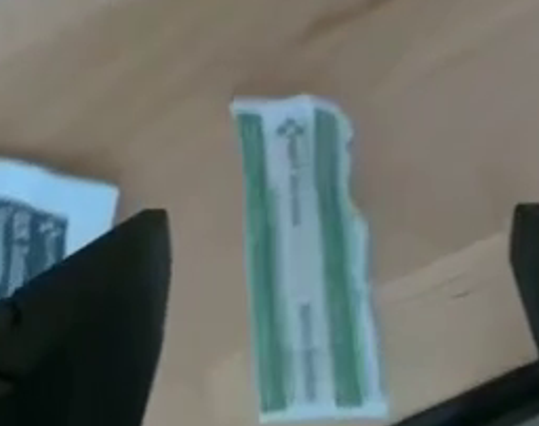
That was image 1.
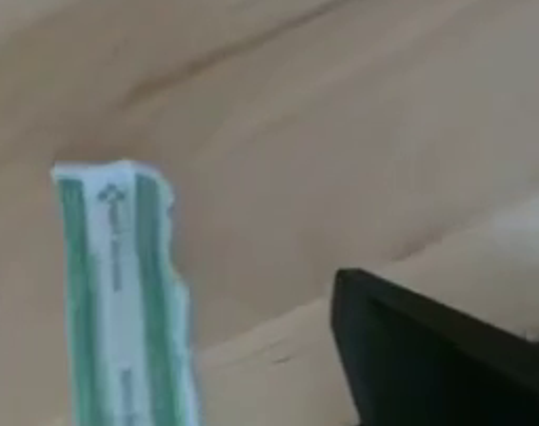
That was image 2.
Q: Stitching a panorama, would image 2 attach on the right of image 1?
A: Yes.
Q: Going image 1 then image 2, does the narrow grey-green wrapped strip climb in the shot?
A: No.
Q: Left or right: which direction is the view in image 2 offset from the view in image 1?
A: Right.
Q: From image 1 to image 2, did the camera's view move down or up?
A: Up.
